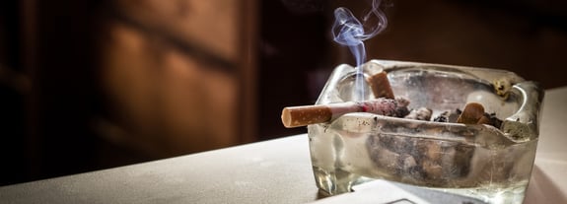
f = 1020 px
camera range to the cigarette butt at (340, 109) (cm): 41.6
